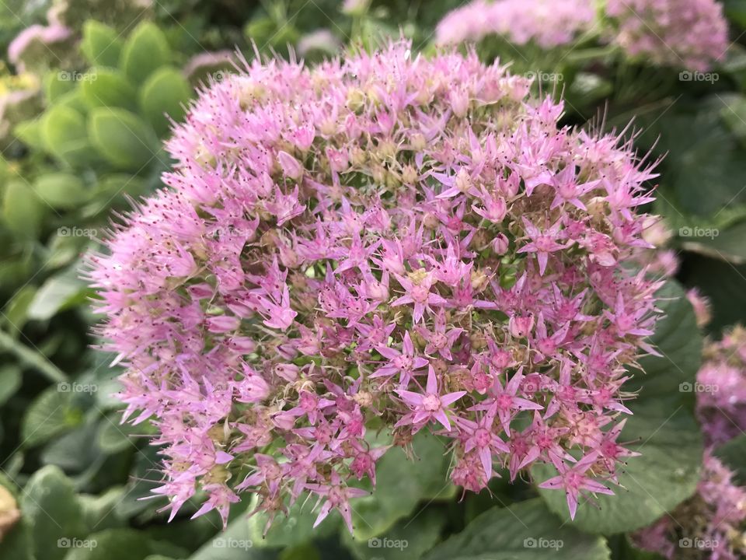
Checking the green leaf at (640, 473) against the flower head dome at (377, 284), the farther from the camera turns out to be the green leaf.
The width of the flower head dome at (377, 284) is 11 centimeters.
